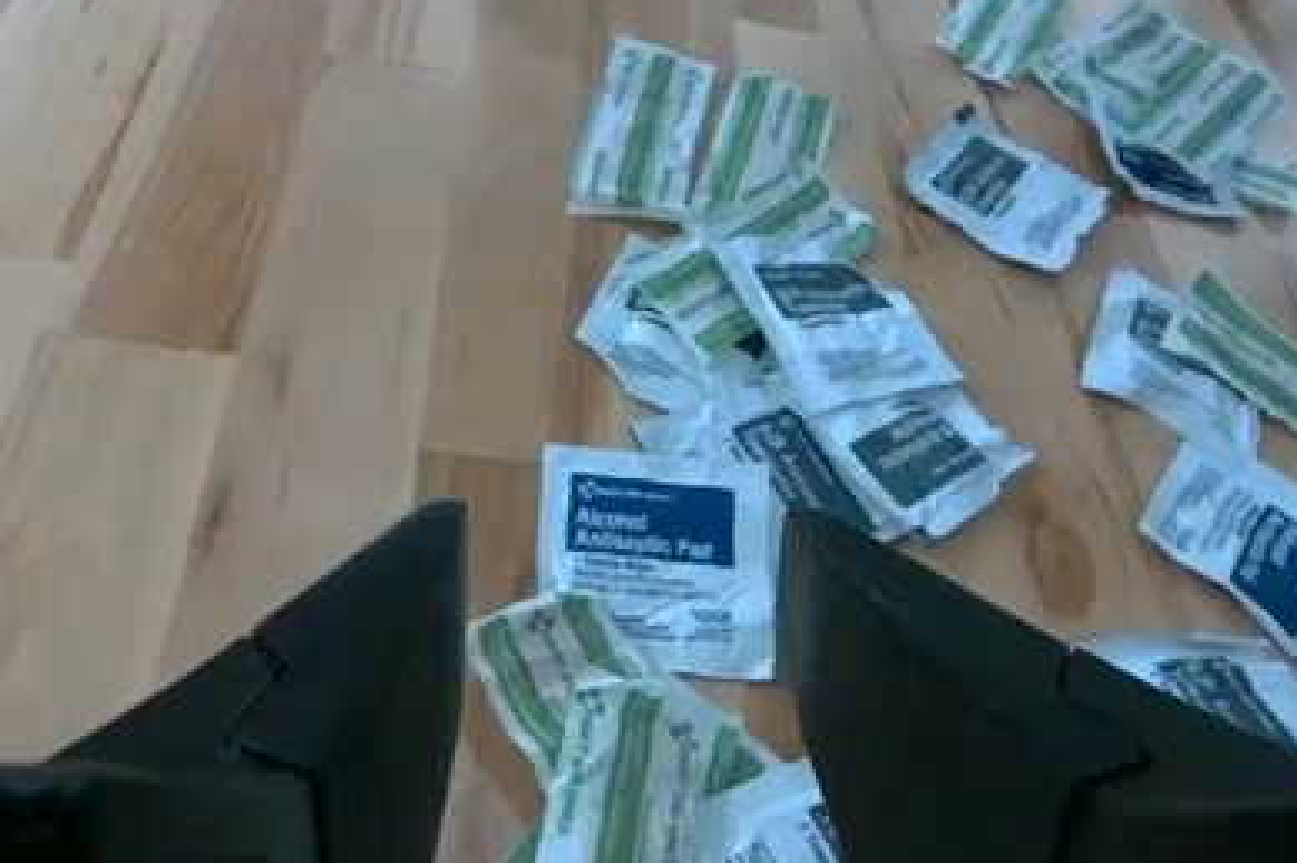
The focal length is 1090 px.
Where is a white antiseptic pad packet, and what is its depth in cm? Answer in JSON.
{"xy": [1238, 523], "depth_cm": 27.0}
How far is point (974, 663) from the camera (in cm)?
7.2
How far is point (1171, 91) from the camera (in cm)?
38.9
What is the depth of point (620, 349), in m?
0.270
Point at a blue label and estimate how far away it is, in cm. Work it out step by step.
Location: (643, 520)
Opposite edges: (573, 512), (733, 528)
Apparent size = sqrt((733 - 573)**2 + (528 - 512)**2) = 161 px
Physical size ~ 3.6 cm
Depth = focal length * physical size / apparent size = 1090 * 3.6 / 161 = 24.4 cm
